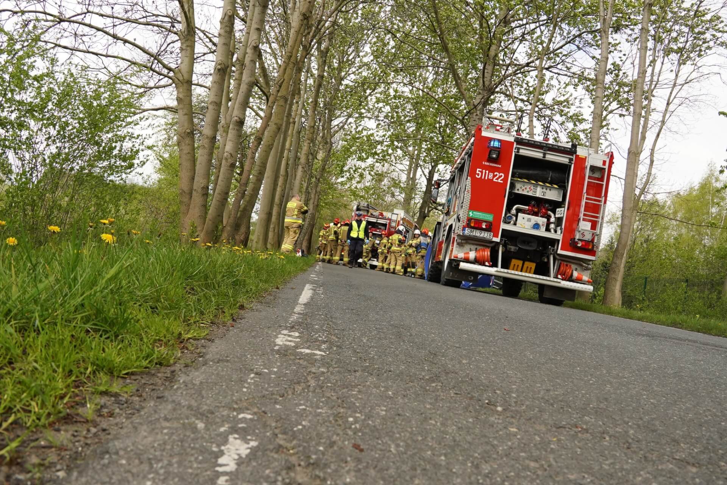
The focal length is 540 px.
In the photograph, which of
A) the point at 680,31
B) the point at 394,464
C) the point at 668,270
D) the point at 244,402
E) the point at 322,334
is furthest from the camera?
the point at 668,270

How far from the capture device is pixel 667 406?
3105mm

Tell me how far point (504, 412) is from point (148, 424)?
5.26 ft

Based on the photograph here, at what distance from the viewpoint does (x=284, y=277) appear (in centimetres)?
859

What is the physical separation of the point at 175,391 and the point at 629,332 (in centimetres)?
631

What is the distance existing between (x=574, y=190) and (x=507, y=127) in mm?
3611

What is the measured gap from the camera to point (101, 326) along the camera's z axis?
2.79 meters

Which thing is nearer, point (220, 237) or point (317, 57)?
point (220, 237)

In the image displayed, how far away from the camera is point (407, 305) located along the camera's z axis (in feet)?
21.3

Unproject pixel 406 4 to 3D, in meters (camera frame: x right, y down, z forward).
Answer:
(1.37, -7.53, 16.95)

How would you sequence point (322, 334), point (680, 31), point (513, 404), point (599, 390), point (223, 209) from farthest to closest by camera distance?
point (680, 31), point (223, 209), point (322, 334), point (599, 390), point (513, 404)

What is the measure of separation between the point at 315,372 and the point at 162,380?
2.55 ft

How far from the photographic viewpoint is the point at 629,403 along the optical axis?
306 centimetres

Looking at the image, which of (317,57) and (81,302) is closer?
(81,302)

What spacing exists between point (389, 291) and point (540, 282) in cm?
438

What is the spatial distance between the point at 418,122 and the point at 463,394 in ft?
66.8

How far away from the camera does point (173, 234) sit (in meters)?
8.79

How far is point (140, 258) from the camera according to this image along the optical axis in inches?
172

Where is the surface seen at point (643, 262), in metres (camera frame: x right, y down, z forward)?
(15.83, 1.13, 30.33)

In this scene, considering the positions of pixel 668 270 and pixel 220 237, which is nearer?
pixel 220 237

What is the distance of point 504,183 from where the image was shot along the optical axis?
11.3 meters

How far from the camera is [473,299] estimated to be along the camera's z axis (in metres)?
8.81

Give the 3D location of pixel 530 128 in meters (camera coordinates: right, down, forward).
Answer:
(6.08, -4.16, 19.50)
